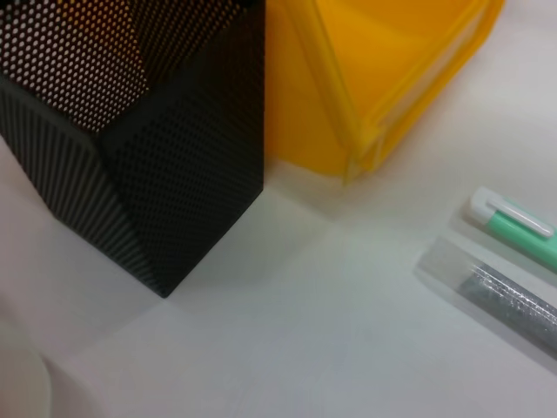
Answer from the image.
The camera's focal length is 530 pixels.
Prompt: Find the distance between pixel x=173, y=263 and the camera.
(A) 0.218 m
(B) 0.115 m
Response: A

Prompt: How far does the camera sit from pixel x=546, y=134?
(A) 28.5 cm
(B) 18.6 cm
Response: A

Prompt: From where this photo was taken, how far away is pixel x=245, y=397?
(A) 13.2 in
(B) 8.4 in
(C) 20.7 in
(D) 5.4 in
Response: B

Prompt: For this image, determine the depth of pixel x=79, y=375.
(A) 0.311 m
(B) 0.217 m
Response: B

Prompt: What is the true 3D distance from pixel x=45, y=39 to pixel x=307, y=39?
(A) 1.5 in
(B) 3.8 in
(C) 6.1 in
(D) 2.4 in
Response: B

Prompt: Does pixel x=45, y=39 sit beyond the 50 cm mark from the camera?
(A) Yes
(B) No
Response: B

